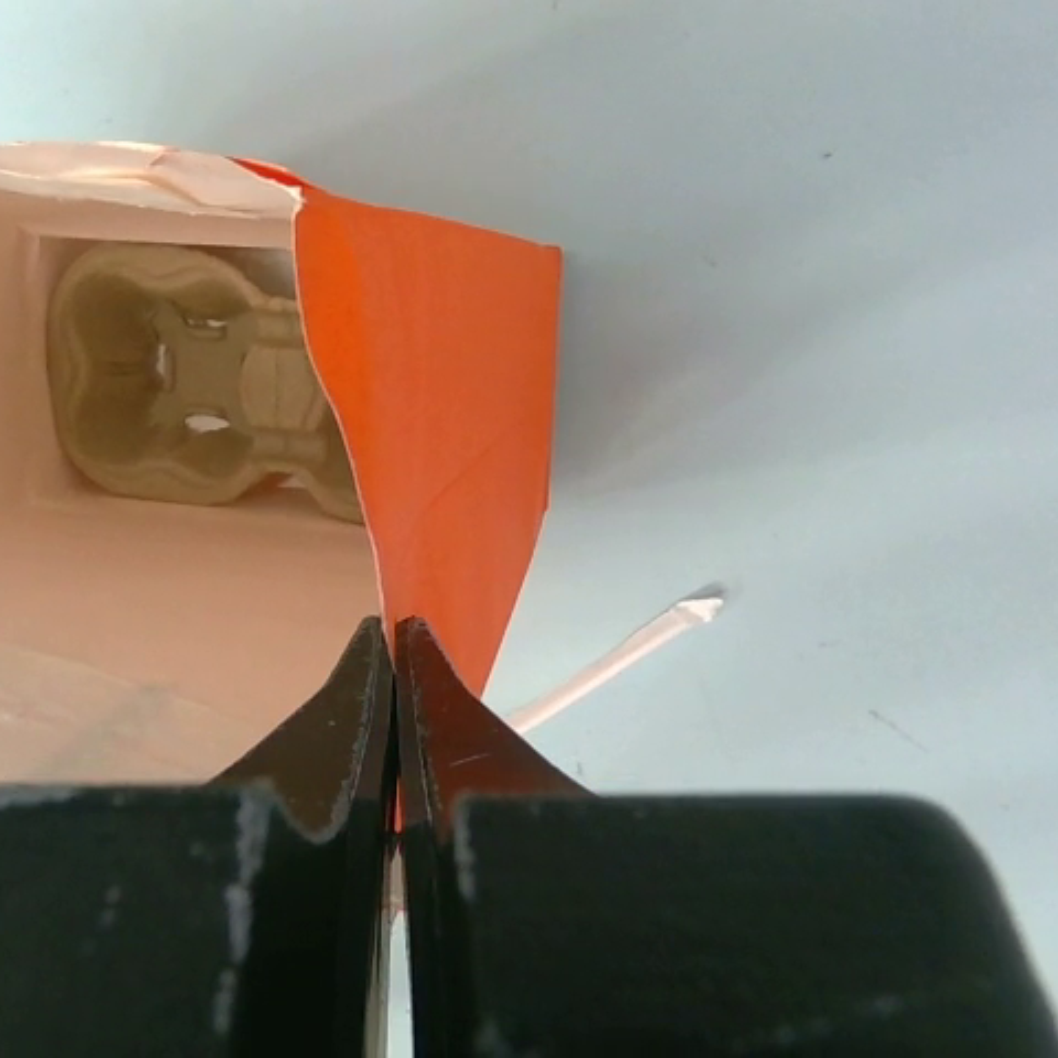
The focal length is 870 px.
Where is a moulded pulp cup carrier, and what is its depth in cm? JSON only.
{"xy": [190, 408], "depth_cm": 40.3}
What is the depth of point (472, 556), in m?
0.196
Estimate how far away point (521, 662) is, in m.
0.411
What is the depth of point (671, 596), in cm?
39.3
